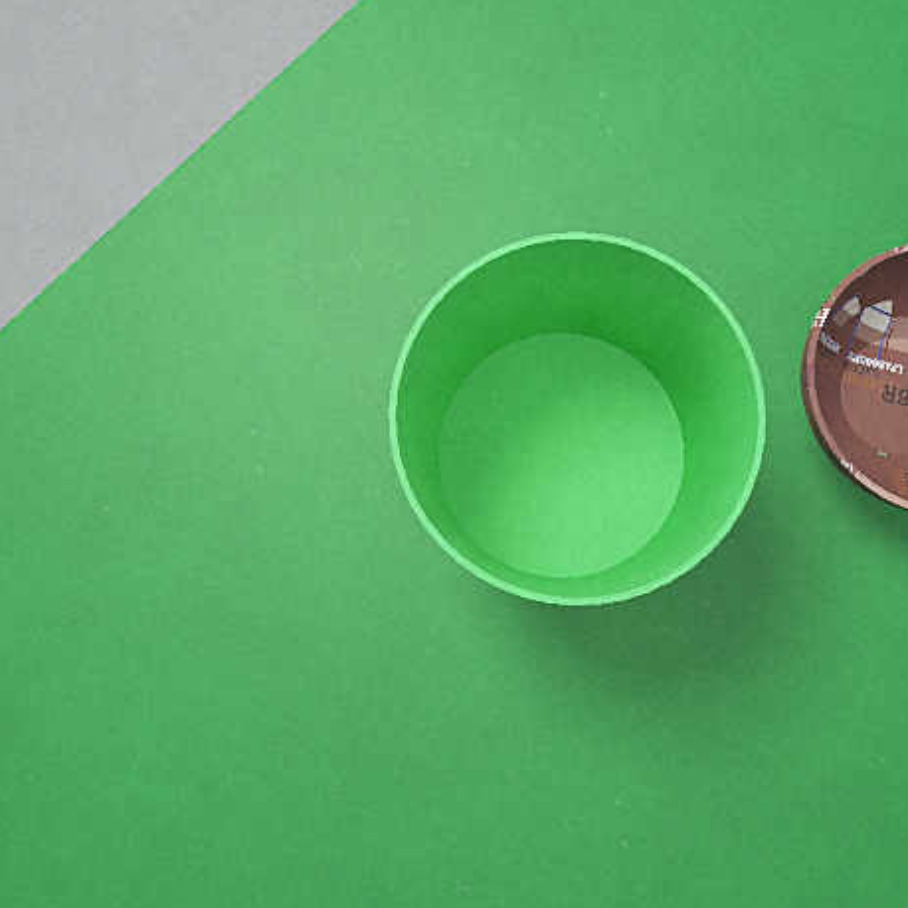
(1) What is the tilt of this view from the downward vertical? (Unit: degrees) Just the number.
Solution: 7
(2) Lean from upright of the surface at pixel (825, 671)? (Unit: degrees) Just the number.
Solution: 90
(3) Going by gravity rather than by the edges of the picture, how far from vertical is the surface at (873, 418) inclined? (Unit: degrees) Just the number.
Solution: 90
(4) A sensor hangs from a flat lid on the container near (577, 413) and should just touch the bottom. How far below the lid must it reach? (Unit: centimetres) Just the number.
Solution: 13.5
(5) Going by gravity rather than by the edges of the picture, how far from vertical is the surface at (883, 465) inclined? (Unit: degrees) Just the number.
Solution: 45
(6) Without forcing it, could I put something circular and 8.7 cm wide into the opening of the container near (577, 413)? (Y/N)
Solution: Y
